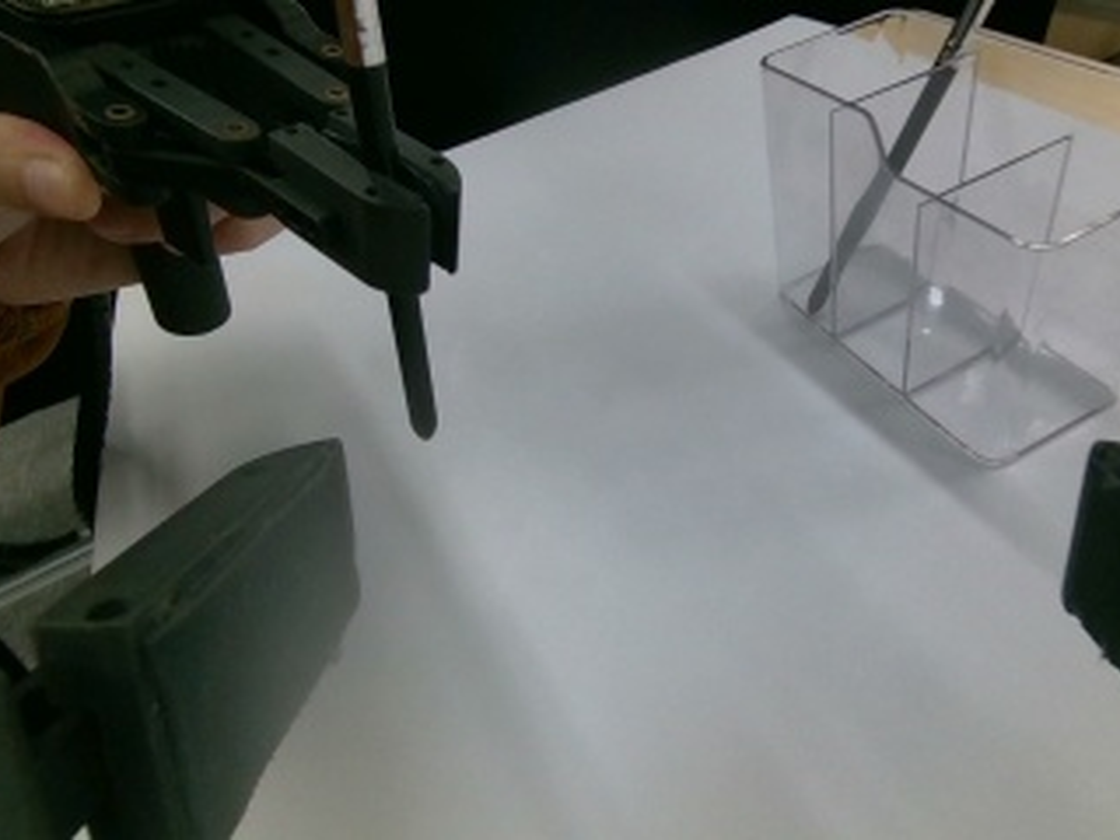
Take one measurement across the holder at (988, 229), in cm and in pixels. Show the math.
Real span ~ 11.4 cm
Edge pixels: (872, 373), (1025, 47)
Apparent span = sqrt((1025 - 872)**2 + (373 - 47)**2) = 360 px
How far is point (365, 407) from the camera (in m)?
0.329
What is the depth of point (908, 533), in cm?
23.6
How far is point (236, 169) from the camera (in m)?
0.160
